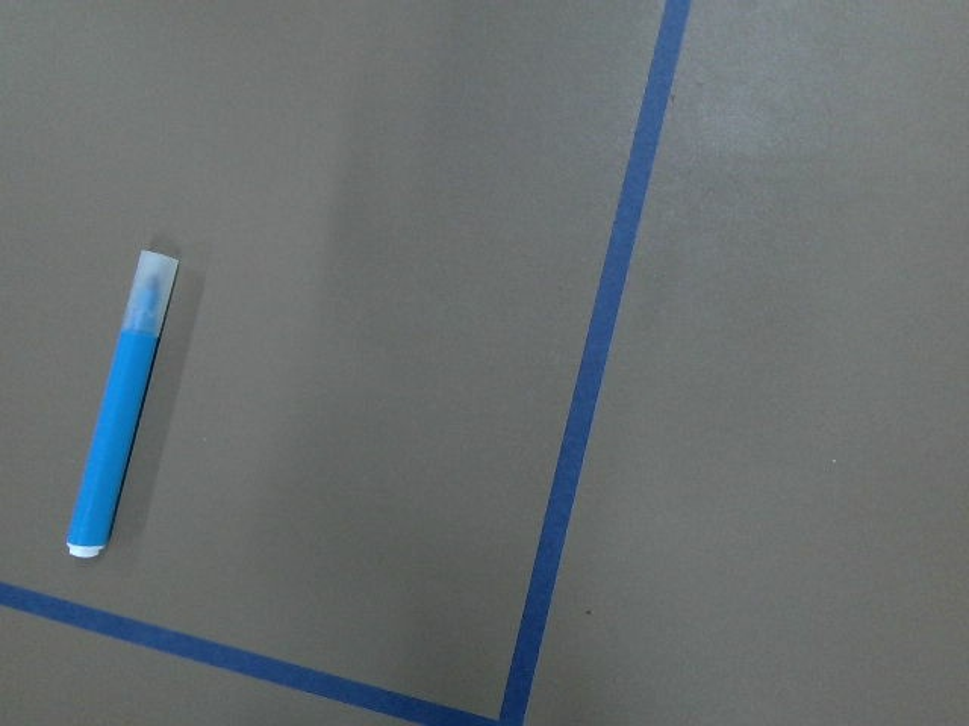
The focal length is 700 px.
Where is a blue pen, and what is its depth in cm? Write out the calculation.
Pixel: (93, 521)
Endpoints: (82, 557), (160, 254)
Apparent span = √((160 - 82)² + (557 - 254)²) = 313 px
Actual span ≈ 13.3 cm
Distance = focal length × actual span / apparent span = 700 × 13.3 / 313 = 29.7 cm
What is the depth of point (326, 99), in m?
0.305
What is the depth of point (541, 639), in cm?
28.5
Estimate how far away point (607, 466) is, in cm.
28.6
